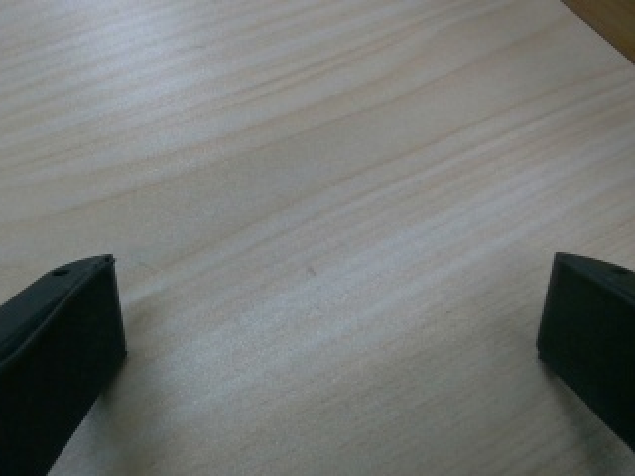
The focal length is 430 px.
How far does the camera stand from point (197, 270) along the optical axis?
0.10 meters

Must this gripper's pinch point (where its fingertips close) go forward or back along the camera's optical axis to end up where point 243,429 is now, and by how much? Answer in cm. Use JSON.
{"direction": "back", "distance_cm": 2.5}

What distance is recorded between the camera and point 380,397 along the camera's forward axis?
0.09 m

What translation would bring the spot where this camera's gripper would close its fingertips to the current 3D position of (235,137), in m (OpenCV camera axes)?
(-0.027, -0.036, 0.009)

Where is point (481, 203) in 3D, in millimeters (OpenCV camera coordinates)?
(44, -9, 118)

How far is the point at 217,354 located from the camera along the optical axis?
9.5 cm

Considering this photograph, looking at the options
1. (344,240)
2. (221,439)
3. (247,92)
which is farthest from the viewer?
(247,92)

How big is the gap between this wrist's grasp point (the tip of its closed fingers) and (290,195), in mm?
22

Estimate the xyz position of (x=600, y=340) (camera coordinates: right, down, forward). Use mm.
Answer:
(47, 17, 74)

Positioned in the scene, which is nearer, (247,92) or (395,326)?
(395,326)

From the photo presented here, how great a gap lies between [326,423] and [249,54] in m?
0.11

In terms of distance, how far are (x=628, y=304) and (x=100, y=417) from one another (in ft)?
0.32

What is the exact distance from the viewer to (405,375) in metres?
0.10

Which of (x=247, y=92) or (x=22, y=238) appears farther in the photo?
(x=247, y=92)

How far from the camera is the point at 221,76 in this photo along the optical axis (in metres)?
0.13

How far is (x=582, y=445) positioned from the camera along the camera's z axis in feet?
0.30

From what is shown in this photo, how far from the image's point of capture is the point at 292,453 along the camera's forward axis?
0.287 ft

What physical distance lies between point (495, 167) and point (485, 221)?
0.72 inches

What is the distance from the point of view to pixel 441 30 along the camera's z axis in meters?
0.15

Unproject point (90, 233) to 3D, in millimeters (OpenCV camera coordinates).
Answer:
(-58, -1, 106)

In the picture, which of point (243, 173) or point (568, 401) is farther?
point (243, 173)

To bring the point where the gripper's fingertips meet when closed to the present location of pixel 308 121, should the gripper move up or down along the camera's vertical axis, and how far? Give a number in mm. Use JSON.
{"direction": "up", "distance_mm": 42}

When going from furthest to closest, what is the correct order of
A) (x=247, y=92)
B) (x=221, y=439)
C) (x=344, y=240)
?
(x=247, y=92) → (x=344, y=240) → (x=221, y=439)

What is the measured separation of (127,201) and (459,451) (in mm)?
98

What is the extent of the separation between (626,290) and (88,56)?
0.15m

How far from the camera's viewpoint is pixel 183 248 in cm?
10.6
